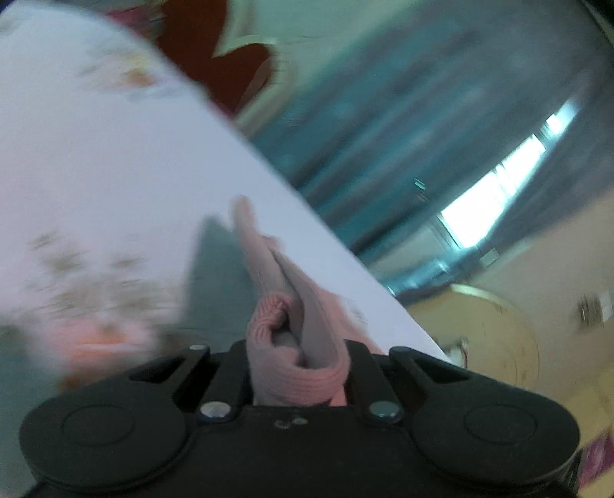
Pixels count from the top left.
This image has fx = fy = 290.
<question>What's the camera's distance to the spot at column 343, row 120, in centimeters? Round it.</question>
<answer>Along the camera's viewing axis, the spot at column 343, row 120 is 116 cm out.</answer>
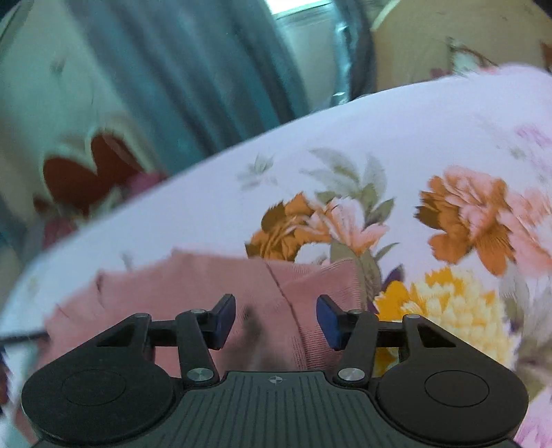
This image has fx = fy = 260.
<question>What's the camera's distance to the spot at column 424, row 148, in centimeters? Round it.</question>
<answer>Along the camera's viewing axis, the spot at column 424, row 148 is 25 cm out.</answer>
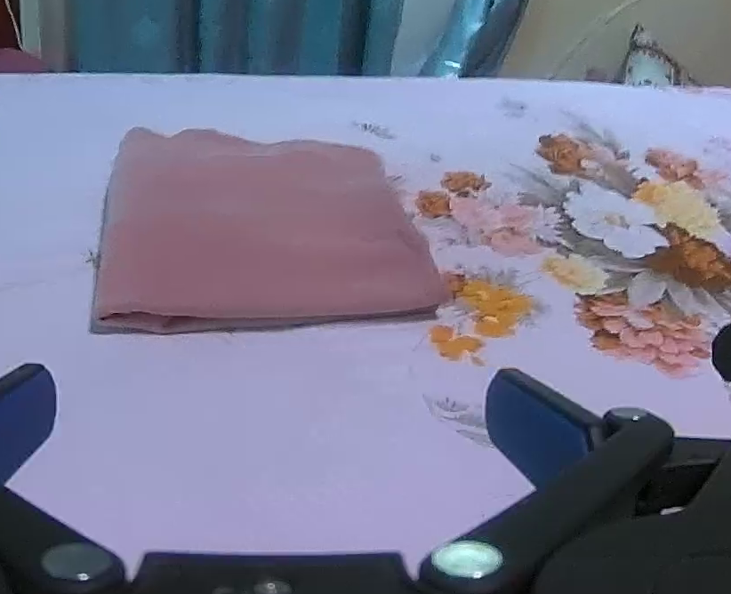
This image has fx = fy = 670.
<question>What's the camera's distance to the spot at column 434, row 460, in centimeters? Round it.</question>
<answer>Along the camera's viewing axis, the spot at column 434, row 460 is 33 cm out.</answer>
